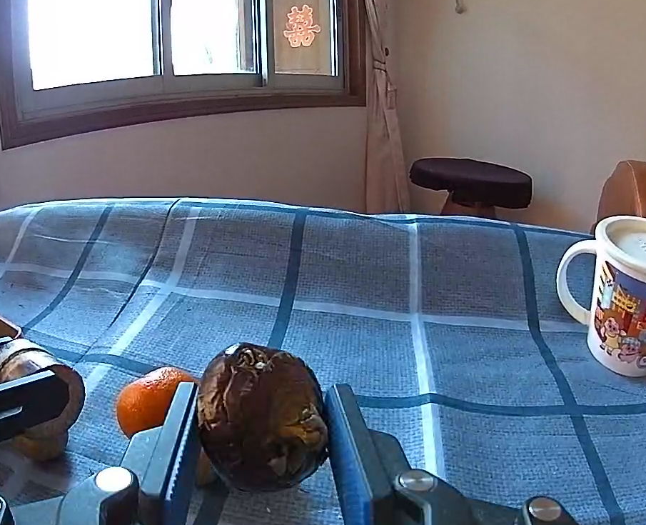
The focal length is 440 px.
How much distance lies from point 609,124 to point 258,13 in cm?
176.9

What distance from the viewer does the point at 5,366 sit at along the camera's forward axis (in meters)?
0.132

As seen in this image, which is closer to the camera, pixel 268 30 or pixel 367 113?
pixel 268 30

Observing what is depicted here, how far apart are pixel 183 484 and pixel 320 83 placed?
220.3cm

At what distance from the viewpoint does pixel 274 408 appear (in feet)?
0.323

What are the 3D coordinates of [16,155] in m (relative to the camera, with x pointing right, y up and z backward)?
(-0.833, 0.312, -0.972)

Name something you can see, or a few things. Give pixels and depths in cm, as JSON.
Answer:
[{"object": "lidded cartoon mug", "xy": [634, 298], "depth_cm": 24.8}, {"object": "dark stool", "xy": [470, 183], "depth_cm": 185.1}, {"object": "dark brown wrinkled round fruit", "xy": [261, 419], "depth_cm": 9.6}]

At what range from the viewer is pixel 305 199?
82.12 inches

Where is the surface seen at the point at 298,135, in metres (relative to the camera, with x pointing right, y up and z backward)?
(-0.104, 0.579, -1.942)

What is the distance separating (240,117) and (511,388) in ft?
5.220

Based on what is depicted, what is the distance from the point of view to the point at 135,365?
26.5cm

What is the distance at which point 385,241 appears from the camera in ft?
1.258

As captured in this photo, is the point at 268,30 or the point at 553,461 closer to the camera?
the point at 553,461

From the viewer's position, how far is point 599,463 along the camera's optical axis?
19.7 cm

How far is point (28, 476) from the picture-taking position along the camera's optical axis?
16.9cm

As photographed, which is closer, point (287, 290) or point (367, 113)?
point (287, 290)

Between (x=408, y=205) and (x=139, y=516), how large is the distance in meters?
2.487

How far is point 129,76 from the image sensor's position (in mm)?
1261
